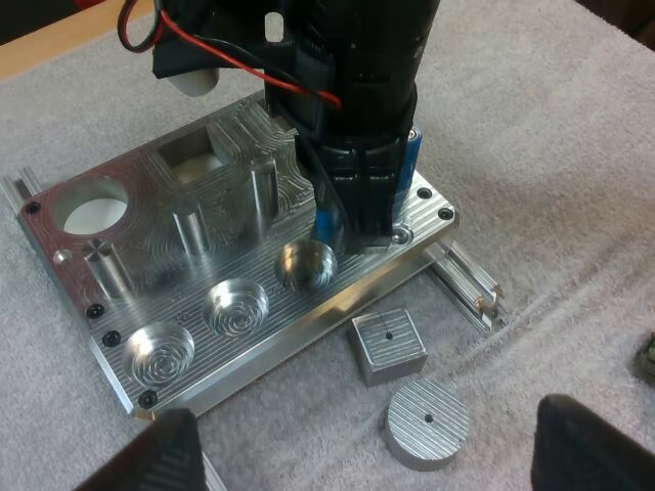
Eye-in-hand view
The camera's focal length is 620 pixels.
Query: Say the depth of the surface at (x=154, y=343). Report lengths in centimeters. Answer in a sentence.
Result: From the look of it, the surface at (x=154, y=343) is 36.9 cm from the camera.
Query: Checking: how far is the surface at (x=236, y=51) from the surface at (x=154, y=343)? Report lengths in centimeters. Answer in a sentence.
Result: The surface at (x=236, y=51) and the surface at (x=154, y=343) sit about 18.0 cm from each other.
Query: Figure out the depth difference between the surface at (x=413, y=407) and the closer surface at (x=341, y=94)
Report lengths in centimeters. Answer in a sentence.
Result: From the viewpoint, the surface at (x=413, y=407) is farther than the surface at (x=341, y=94) by approximately 9.6 cm.
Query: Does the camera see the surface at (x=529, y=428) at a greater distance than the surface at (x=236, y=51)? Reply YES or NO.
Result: YES
